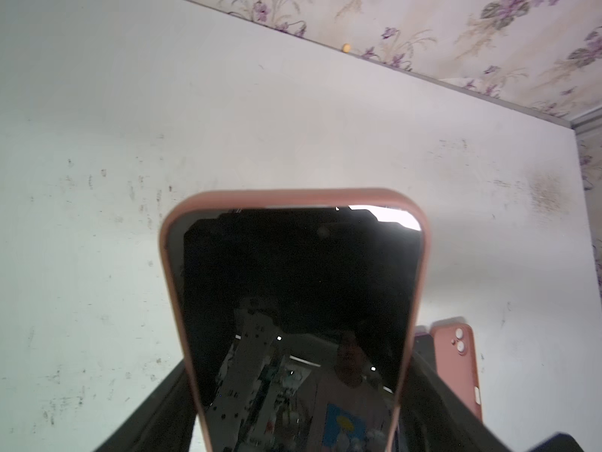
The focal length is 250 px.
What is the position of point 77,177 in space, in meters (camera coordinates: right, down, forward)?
(-0.226, -0.046, 0.256)

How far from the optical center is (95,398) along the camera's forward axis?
0.786ft

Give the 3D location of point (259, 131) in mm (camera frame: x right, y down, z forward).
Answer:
(-54, -114, 326)

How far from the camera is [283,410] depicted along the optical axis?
88mm

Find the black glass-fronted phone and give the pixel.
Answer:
[297, 282]

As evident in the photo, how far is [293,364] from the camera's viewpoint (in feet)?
0.272

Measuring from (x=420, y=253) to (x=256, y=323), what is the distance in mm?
52

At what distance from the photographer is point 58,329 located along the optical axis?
0.237 m

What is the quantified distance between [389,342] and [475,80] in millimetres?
597

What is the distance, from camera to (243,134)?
12.56 inches

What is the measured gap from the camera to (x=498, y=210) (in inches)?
17.96

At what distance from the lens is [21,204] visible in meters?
0.239

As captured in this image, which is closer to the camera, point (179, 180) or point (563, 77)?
point (179, 180)

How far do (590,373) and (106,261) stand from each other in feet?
2.653

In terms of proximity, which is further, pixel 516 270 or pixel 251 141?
pixel 516 270

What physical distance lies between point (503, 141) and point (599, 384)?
0.471m

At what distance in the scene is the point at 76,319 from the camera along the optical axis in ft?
0.793

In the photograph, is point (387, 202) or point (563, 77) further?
point (563, 77)
